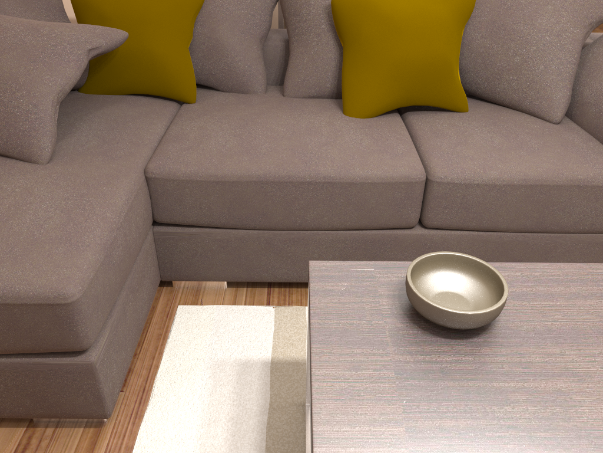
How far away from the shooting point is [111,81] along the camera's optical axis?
2321 mm

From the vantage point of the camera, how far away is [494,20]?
2197 millimetres

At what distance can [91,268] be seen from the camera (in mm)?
1380

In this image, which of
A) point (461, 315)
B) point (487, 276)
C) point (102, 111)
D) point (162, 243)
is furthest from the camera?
point (102, 111)

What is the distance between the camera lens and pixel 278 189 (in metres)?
1.83

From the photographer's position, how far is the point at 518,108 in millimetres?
2214

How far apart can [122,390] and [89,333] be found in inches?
15.8

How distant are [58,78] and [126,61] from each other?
55 cm

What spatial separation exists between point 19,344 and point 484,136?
1.72 metres

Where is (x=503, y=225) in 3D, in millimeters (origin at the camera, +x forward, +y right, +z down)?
(1920, 744, -3)

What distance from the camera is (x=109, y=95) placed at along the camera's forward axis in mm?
2352

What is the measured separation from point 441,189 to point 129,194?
1064mm

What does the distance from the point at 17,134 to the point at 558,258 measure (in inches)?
78.5

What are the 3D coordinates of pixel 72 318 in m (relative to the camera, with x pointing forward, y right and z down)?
(1.32, -0.58, 0.23)

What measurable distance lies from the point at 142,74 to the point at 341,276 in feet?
4.96

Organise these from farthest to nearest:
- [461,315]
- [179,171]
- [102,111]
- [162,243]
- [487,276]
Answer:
[102,111] → [162,243] → [179,171] → [487,276] → [461,315]

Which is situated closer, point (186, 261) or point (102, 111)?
point (186, 261)

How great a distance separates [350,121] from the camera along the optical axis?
2.14 meters

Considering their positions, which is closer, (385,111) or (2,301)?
(2,301)

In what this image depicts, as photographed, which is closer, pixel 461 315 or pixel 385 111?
pixel 461 315

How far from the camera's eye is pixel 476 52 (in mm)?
2256

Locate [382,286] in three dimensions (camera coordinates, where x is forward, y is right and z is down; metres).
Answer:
(1.26, 0.20, 0.14)

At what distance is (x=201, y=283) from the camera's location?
2113 mm
